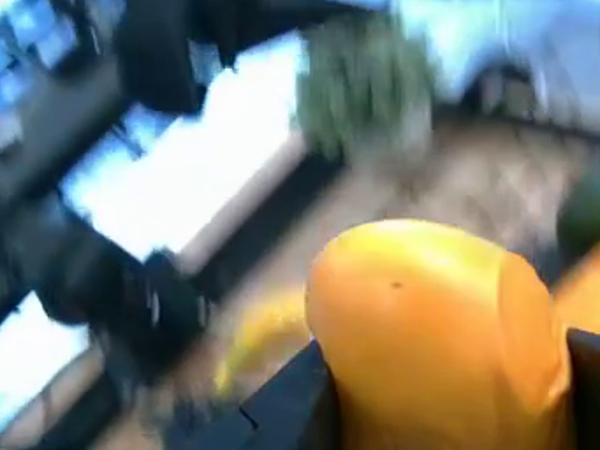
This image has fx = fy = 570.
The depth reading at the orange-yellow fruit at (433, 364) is 7.6 cm.
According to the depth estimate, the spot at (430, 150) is 57.0 cm from the camera.
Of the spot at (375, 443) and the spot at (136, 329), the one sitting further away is the spot at (136, 329).
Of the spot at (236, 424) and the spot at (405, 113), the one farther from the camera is the spot at (405, 113).
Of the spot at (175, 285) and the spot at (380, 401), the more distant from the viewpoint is the spot at (175, 285).
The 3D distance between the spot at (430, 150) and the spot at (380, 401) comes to 51.5 cm.
